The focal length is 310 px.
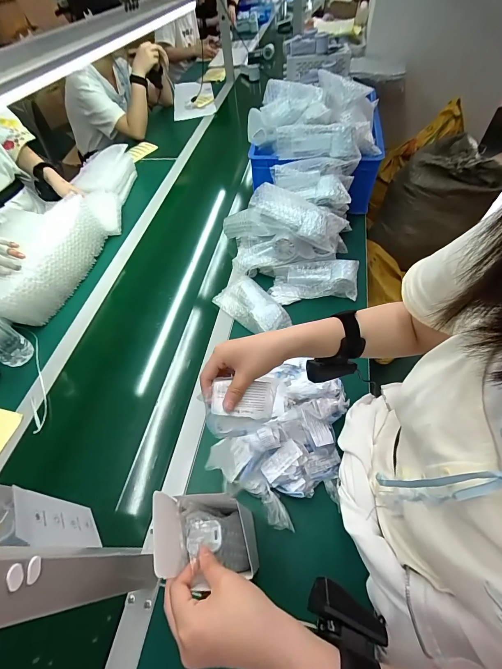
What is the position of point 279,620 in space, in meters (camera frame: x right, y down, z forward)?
(0.023, 0.235, 0.252)

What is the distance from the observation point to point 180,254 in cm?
185.8

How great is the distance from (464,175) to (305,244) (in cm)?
109.0

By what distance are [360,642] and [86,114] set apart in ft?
5.73

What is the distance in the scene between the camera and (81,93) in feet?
3.98

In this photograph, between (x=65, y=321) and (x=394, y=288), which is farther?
(x=394, y=288)

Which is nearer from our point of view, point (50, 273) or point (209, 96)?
point (50, 273)

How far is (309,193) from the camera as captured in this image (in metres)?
0.72

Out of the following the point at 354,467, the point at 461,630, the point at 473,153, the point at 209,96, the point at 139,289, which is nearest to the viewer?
the point at 461,630

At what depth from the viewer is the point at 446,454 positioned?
9.14 inches

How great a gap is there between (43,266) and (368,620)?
2.787ft

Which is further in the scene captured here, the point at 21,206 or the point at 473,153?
the point at 473,153

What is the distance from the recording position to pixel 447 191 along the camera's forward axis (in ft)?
4.40

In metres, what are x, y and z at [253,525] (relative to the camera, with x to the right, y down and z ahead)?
(0.004, 0.292, 0.468)

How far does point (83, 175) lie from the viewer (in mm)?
1012

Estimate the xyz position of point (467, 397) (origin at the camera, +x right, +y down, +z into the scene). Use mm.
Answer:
(159, 46, 226)

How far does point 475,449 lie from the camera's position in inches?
8.50

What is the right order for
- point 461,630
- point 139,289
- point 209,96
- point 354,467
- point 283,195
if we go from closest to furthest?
point 461,630, point 354,467, point 283,195, point 209,96, point 139,289

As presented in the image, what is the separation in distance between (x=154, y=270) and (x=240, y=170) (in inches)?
29.94

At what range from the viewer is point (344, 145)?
70.5 cm

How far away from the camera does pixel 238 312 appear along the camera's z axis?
2.272 feet

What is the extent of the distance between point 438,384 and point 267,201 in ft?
1.81

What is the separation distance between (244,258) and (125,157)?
27.93 inches
